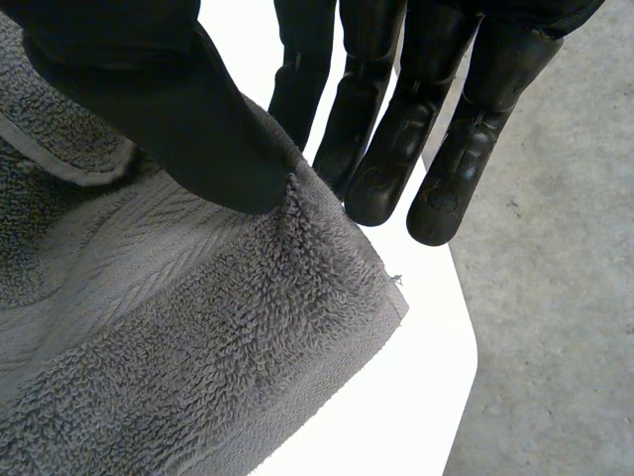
What's the z-distance of the spot at (339, 395) from the camera, in mm?

311 millimetres

What's the z-distance of the spot at (555, 313) from the camera, in mm?

577 millimetres

What's the z-distance of the spot at (527, 99) from the camera, in mm?

520 millimetres

What's the z-distance of the spot at (520, 178) from the camera, in mm?

551 millimetres

What's the z-distance of the spot at (595, 438) from the camera, in mm?

596 millimetres

What's the z-distance of the spot at (386, 236) from the camera, in mm?

444 millimetres

I want to know how far the spot at (512, 365) is from the camera. [mm]

633 millimetres

